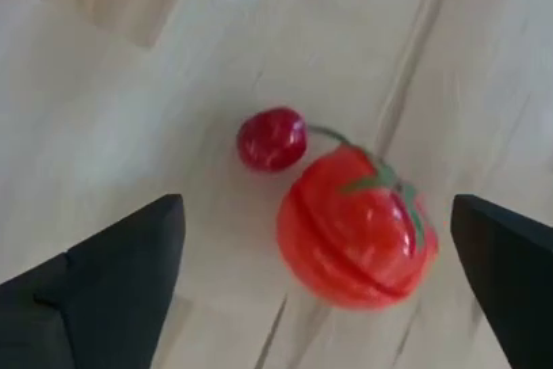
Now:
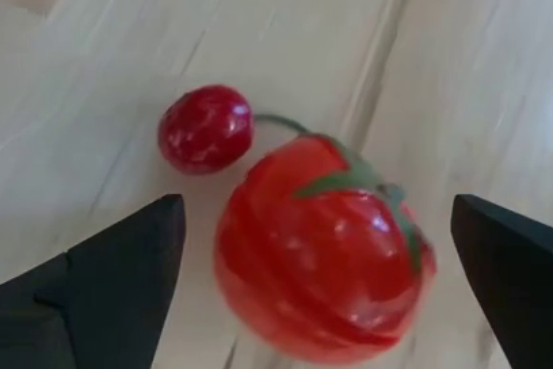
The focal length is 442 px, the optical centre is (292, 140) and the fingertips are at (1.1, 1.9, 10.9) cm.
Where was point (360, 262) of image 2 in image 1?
[383, 240]
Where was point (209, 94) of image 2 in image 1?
[275, 114]
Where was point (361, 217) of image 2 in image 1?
[384, 209]
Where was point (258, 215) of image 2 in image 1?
[309, 203]
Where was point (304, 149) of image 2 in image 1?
[344, 158]
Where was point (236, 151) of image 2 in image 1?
[294, 157]
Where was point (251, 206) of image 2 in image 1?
[304, 197]
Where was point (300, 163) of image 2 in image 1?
[340, 168]
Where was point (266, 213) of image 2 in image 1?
[315, 202]
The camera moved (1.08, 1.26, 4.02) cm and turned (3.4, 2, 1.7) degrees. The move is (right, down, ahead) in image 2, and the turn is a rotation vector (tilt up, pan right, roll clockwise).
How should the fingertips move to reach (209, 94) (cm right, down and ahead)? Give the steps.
Same point in image 1: (275, 114)
Lens distortion: small
Without the rotation = (275, 114) rotated by (-3.4, -2, -1.7) degrees = (259, 141)
Shift in x = 259 − 209 = 50 px
Pixels from centre = 259 − 292 = -33 px
Depth = (focal length × move right − pixels from centre × move ahead) ÷ shift = (442 × 1.08 − (-33) × 4.02) ÷ 50 = (477.36 − (-132.66)) ÷ 50 = 610.02 ÷ 50 = 12.2 cm
Right of the camera = (x − centre x) × depth ÷ focal length = (209 − 292) × 12.2 ÷ 442 = -2.3 cm
Down from the camera = (y − centre y) × depth ÷ focal length = (94 − 140) × 12.2 ÷ 442 = -1.3 cm
Offset = (right, down, depth) − fingertips = (-2.3, -1.3, 12.2) − (1.1, 1.9, 10.9) = (-3.4, -3.2, 1.3) cm
Between the fingers? no
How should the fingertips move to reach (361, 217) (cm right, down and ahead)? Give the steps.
Same point in image 1: (384, 209)
Lens distortion: small
Without the rotation = (384, 209) rotated by (-3.4, -2, -1.7) degrees = (371, 233)
Shift in y = 233 − 217 = 16 px
Pixels from centre = 233 − 140 = 93 px
Depth = (focal length × move down − pixels from centre × move ahead) ÷ shift = (442 × 1.26 − 93 × 4.02) ÷ 16 = (556.92 − 373.86) ÷ 16 = 183.06 ÷ 16 = 11.4 cm
Right of the camera = (x − centre x) × depth ÷ focal length = (361 − 292) × 11.4 ÷ 442 = 1.8 cm
Down from the camera = (y − centre y) × depth ÷ focal length = (217 − 140) × 11.4 ÷ 442 = 2.0 cm
Offset = (right, down, depth) − fingertips = (1.8, 2.0, 11.4) − (1.1, 1.9, 10.9) = (0.7, 0.1, 0.5) cm
Between the fingers? yes
